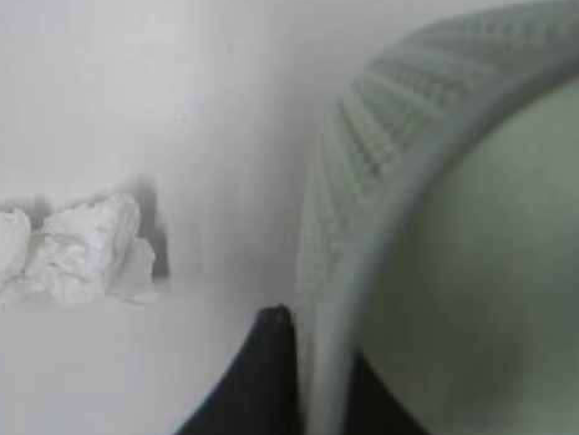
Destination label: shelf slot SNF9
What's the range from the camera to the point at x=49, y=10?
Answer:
21.1 cm
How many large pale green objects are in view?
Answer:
Just one
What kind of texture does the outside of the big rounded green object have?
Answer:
It is covered in fine raised ridges or lines.
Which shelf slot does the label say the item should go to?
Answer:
Slot SNF9
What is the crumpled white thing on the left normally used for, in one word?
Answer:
Wiping
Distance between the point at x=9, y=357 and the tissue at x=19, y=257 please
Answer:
5.1 cm
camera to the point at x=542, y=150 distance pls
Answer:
15.9 cm
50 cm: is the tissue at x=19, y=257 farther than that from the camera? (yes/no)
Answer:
no
